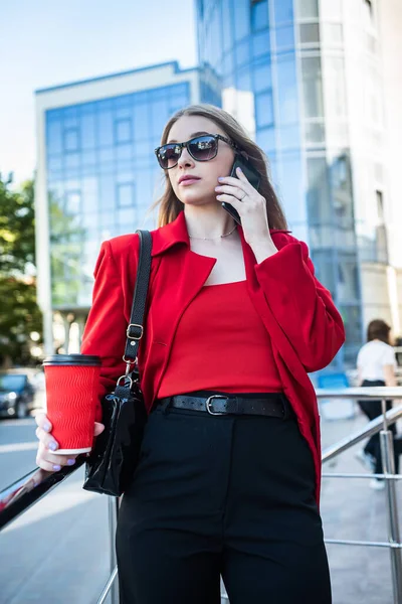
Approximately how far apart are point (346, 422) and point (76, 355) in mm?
9450

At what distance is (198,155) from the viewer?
5.02 feet

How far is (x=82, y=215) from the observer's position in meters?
24.7

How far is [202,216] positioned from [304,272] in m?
0.36

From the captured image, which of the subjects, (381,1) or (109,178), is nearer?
(381,1)

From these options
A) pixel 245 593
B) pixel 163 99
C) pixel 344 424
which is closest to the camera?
pixel 245 593

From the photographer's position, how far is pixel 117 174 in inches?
941

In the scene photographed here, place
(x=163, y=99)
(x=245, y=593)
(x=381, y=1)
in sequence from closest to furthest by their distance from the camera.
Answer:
(x=245, y=593), (x=381, y=1), (x=163, y=99)

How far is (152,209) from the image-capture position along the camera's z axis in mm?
1798

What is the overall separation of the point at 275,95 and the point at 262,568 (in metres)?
14.9

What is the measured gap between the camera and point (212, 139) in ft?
5.03

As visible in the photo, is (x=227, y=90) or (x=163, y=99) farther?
(x=163, y=99)

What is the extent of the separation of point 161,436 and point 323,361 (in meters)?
0.42

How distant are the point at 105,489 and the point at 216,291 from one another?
0.52 metres

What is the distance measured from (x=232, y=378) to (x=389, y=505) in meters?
1.56

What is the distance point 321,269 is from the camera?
15055 millimetres

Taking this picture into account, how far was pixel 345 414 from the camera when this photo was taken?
979 cm

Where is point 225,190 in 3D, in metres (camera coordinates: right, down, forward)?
(0.06, -0.28, 1.47)

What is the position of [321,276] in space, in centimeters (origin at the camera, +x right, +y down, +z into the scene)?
(309, -66, 1505)

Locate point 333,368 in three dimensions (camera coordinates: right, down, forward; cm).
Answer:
(324, 164, 1434)

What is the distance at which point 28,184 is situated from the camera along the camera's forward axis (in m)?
29.6

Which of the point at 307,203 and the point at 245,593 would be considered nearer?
the point at 245,593

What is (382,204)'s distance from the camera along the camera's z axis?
51.1 feet
